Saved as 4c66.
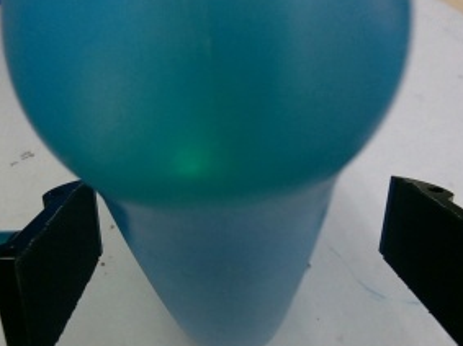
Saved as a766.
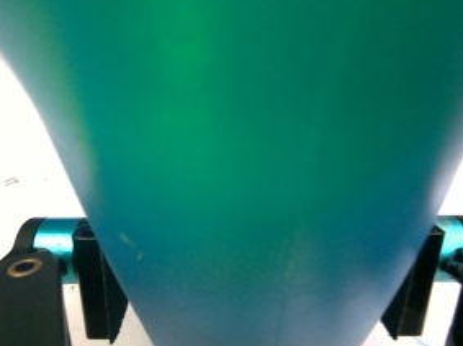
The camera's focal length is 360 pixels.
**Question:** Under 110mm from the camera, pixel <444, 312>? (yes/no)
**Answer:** No.

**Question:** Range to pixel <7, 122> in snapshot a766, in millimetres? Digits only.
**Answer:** 233

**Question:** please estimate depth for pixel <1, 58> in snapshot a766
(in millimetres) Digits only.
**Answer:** 287

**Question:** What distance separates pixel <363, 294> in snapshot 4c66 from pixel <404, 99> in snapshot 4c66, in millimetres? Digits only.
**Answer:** 139

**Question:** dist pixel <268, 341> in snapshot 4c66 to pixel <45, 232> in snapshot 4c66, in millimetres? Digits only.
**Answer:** 128

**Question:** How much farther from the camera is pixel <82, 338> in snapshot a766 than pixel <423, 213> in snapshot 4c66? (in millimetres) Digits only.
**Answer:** 51

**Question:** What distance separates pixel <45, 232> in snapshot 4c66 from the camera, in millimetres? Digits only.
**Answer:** 71

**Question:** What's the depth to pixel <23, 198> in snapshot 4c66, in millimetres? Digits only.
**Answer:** 209

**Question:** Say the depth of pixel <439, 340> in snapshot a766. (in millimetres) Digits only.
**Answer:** 147

